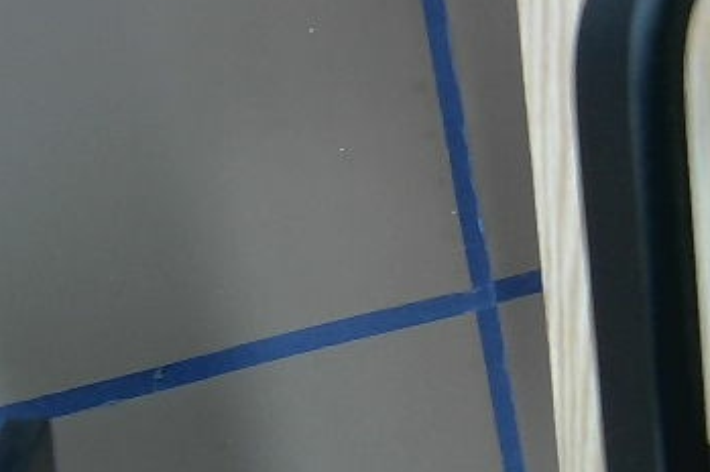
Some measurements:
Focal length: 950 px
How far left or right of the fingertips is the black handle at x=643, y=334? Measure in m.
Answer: 0.032 m to the right
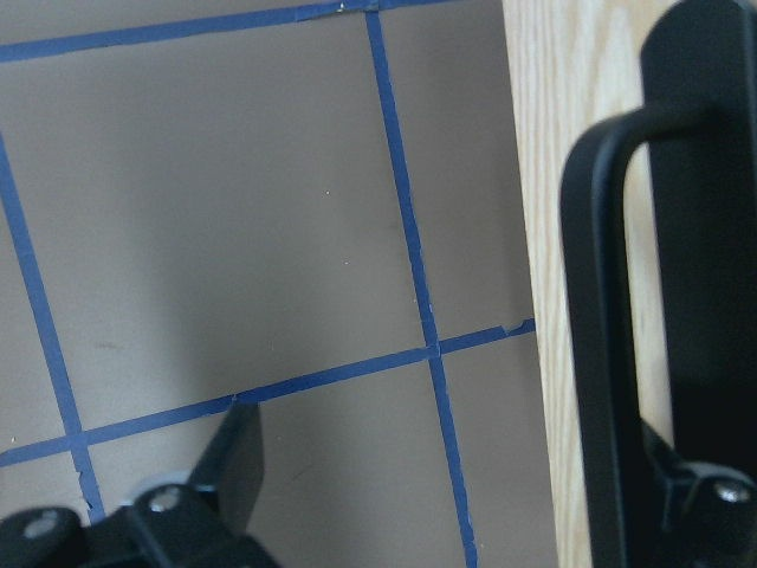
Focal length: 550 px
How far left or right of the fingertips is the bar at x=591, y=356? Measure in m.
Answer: 0.031 m to the right
